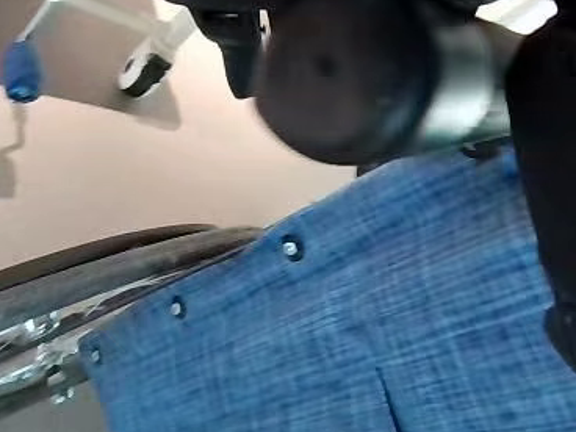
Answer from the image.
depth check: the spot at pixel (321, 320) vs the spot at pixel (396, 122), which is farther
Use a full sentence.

Of the spot at pixel (321, 320) and the spot at pixel (396, 122), the more distant from the viewpoint is the spot at pixel (321, 320).

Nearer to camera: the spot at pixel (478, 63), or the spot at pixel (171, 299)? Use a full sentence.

Of the spot at pixel (478, 63) and the spot at pixel (171, 299), the shallower in depth is the spot at pixel (478, 63).

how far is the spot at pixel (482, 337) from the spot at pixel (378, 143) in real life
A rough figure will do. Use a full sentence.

The distance of the spot at pixel (378, 143) from the spot at pixel (482, 337) is about 16 cm.

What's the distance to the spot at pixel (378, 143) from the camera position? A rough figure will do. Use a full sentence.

In this image, the depth of the spot at pixel (378, 143) is roughly 6 cm.

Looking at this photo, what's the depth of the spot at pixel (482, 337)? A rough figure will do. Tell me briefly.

The spot at pixel (482, 337) sits 19 cm from the camera.

